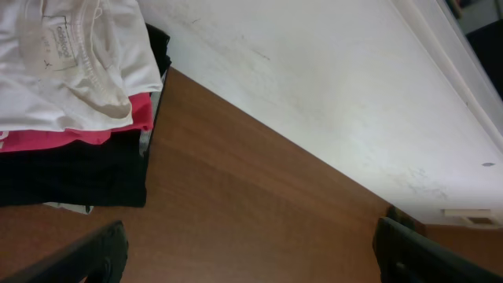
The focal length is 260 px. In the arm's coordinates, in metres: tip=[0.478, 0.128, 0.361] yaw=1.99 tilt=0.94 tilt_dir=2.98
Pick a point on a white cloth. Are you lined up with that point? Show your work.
White cloth: pixel (77, 60)
Going straight down, the gripper lands at: (101, 219)
Error right in the picture ≈ -0.069 m
Error up in the picture ≈ 0.173 m
Picture right, in the arm's axes = (cos(yaw), sin(yaw)) = (cos(1.99), sin(1.99)) = (-0.407, 0.913)
Picture up, in the arm's axes = (-sin(yaw), cos(yaw)) = (-0.913, -0.407)
Move = error right · picture right + error up · picture up = -0.069 · (-0.407, 0.913) + 0.173 · (-0.913, -0.407) = (-0.130, -0.133) m
Target = tip + move = (0.478, 0.128) + (-0.130, -0.133) = (0.348, -0.005) m
Distance to move = √((-0.130)² + (-0.133)²) = 0.186 m
Lined up (within 0.02 m)? 0.186 ≥ 0.02, so no
